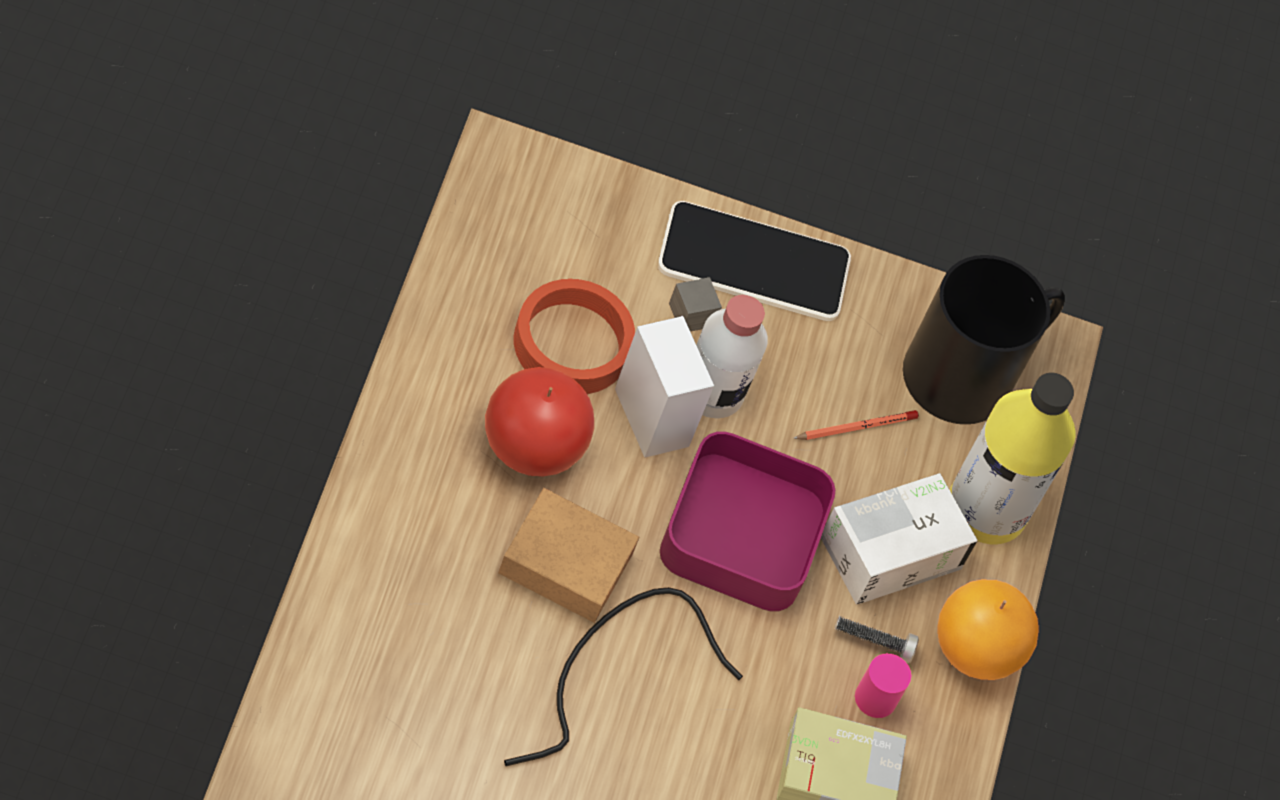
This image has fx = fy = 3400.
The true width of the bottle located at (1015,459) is 0.07 meters.
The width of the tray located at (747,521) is 0.11 meters.
